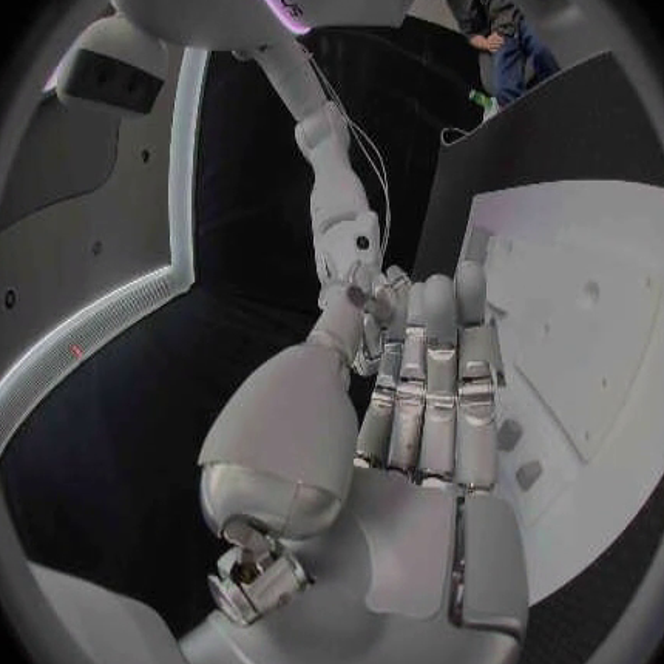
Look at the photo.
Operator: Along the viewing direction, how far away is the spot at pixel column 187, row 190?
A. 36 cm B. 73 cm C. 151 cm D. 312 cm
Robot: C.
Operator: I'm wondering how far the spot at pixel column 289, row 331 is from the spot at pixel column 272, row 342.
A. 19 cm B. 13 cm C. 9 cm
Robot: A.
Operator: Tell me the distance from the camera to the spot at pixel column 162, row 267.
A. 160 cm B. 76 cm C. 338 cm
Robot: A.
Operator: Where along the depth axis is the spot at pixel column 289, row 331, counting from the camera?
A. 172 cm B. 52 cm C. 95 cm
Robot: A.
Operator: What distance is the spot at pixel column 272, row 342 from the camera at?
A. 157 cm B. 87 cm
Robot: A.
